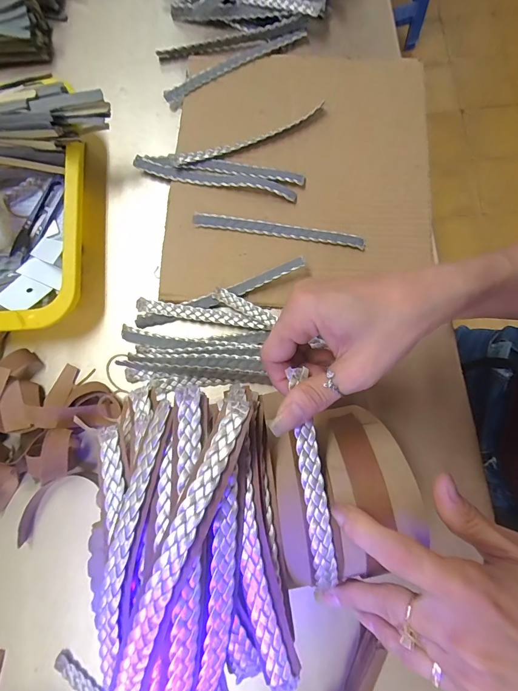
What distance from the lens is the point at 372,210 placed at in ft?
1.146

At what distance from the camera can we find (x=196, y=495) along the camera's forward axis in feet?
0.587

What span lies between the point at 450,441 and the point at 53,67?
1.931ft

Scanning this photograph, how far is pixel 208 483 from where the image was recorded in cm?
18.1

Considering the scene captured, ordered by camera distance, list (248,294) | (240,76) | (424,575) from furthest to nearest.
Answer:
(240,76) > (248,294) > (424,575)

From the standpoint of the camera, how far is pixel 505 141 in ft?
4.199

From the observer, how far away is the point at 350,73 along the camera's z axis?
1.242ft

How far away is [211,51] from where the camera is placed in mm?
391

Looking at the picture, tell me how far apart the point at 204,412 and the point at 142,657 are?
0.130m

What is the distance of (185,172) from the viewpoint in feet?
1.175

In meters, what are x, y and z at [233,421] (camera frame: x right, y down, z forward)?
(-0.015, 0.043, 0.198)

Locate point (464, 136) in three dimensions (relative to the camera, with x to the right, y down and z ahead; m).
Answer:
(0.763, -0.775, 1.281)

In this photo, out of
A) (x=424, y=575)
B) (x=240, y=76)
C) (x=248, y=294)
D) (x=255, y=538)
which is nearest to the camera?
(x=424, y=575)

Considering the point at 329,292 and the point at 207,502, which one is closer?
the point at 207,502

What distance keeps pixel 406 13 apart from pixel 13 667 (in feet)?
5.982

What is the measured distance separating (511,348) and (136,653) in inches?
16.83

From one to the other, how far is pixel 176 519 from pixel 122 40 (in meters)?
0.513

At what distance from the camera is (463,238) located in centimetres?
116.3

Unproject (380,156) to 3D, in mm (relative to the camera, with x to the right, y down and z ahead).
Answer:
(126, -196, 357)

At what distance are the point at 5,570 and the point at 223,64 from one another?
21.44 inches

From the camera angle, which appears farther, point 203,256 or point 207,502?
point 203,256

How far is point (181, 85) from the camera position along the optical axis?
0.377 m

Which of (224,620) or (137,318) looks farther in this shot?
(137,318)
